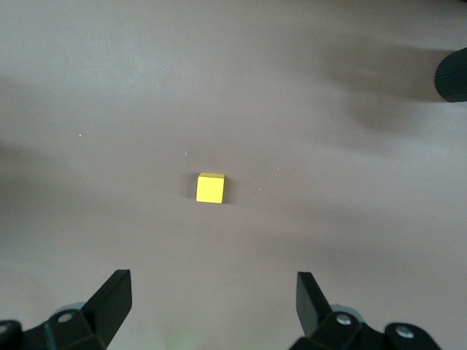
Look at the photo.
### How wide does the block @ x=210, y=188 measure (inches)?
2.0 in

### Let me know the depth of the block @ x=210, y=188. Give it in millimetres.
543 mm

